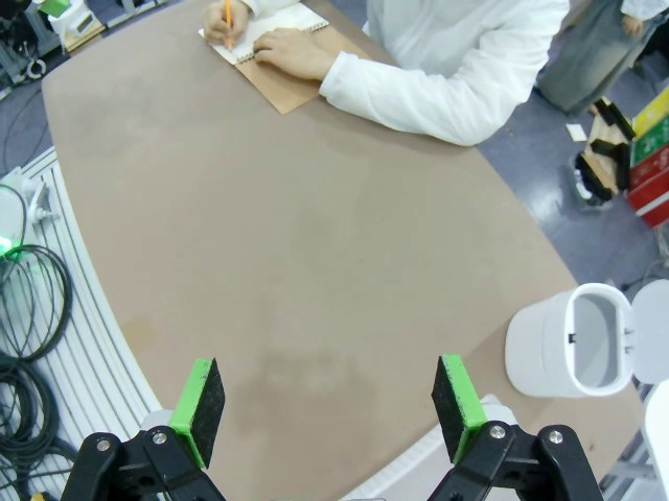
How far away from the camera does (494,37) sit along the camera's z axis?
473 millimetres

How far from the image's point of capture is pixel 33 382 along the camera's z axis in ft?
1.63

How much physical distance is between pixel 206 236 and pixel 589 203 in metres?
1.85

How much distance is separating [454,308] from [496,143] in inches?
61.64

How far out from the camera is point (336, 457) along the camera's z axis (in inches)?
16.54

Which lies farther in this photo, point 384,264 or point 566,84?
point 566,84

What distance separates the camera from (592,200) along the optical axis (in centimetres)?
159.4

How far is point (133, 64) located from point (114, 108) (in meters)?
0.11

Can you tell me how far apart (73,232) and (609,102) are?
2.89m

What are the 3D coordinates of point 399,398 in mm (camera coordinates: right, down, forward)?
(82, 173, 450)

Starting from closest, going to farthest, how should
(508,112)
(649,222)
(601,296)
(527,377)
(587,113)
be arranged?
1. (601,296)
2. (527,377)
3. (508,112)
4. (649,222)
5. (587,113)

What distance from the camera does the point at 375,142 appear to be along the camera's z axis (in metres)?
0.56

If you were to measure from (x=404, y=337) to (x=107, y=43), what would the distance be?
0.78 metres

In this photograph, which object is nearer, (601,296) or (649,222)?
(601,296)

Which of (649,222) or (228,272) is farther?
(649,222)

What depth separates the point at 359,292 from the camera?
1.591 ft

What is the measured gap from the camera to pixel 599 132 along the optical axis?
73.32 inches

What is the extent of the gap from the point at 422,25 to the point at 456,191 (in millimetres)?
308

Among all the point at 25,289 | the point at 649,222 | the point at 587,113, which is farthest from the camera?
the point at 587,113

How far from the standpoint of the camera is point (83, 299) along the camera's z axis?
22.52 inches

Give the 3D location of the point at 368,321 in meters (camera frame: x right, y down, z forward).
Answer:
(0.044, 0.079, 0.475)

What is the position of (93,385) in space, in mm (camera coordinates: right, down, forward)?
(-409, 215, 531)

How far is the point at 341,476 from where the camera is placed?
1.356 ft
